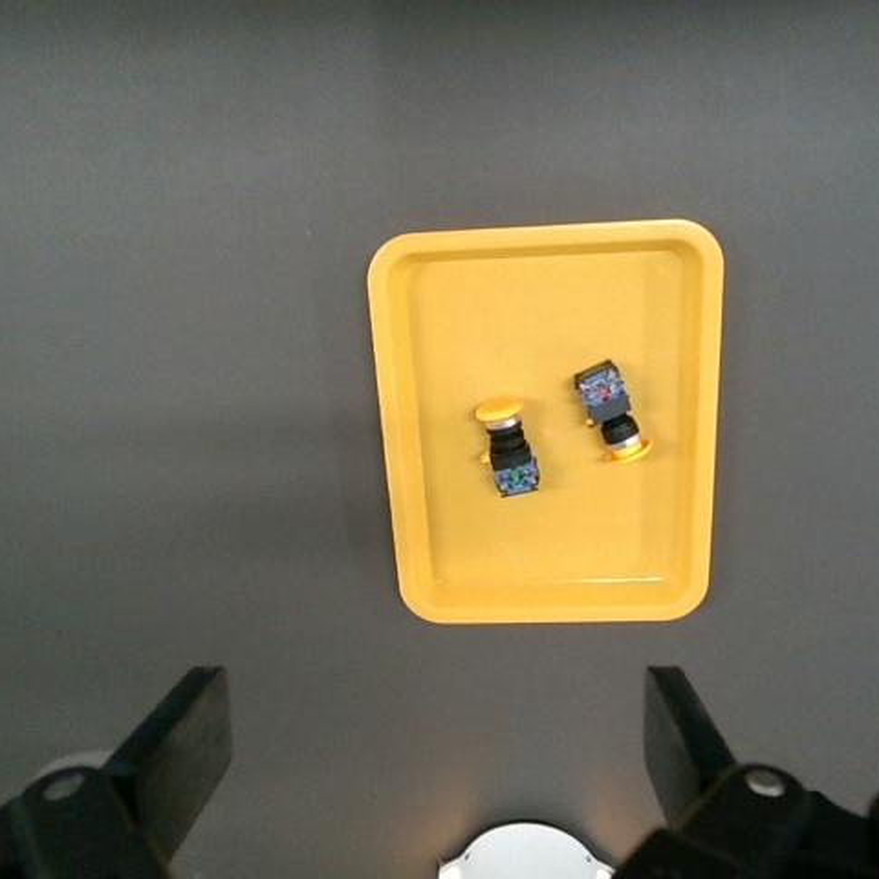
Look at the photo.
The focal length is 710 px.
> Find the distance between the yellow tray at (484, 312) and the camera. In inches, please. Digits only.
22.4
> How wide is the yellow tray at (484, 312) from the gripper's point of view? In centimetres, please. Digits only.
26.3
